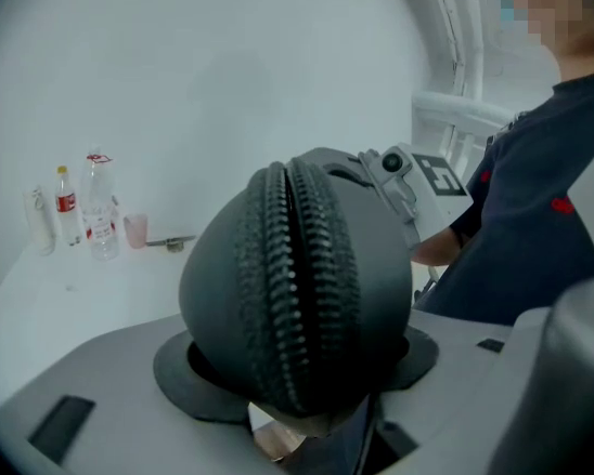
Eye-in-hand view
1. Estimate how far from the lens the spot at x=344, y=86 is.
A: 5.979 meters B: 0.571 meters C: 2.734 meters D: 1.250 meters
B
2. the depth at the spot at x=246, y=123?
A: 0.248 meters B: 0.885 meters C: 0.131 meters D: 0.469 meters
D
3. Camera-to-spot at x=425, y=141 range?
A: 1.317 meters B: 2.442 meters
A
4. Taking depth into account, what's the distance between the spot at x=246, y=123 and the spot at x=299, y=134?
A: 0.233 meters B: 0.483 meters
A
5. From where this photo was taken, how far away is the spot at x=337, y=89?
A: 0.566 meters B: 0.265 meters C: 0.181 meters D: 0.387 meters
A
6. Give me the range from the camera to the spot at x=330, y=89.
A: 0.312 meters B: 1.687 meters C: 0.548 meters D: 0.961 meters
C
